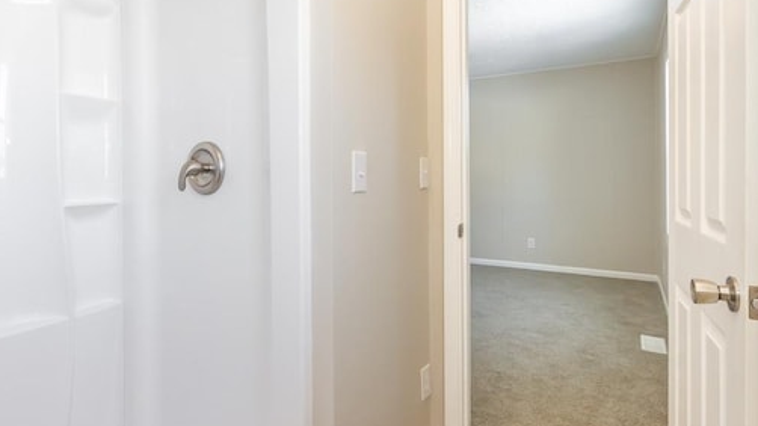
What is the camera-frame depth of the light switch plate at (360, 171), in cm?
130.9
